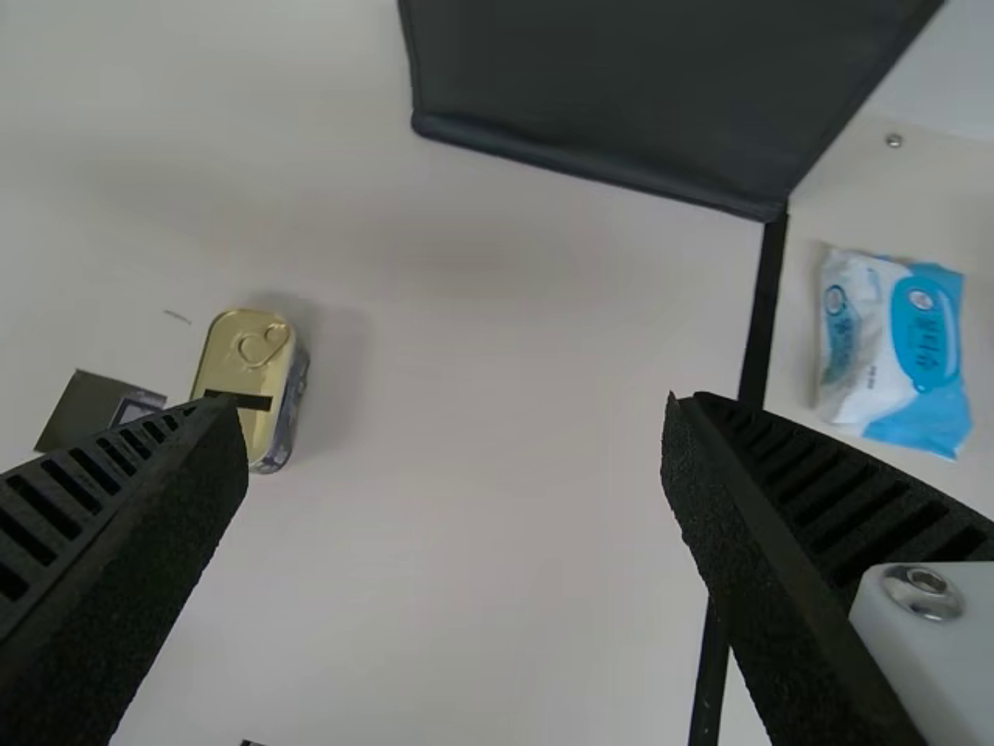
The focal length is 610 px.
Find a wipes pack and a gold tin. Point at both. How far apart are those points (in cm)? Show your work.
Wipes pack: pixel (889, 384), depth ≈ 38.0 cm
Gold tin: pixel (253, 361), depth ≈ 38.2 cm
Offset across the image ≈ 39.9 cm
Depth offset = 38.2 − 38.0 = 0.2 cm
Distance = √(offset across the image² + depth offset²) = √(39.9² + 0.2²) = 39.9 cm
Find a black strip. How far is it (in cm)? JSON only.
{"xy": [712, 669], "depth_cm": 37.7}
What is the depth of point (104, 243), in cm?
45.2
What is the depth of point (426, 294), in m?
0.447
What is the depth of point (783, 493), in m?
0.085
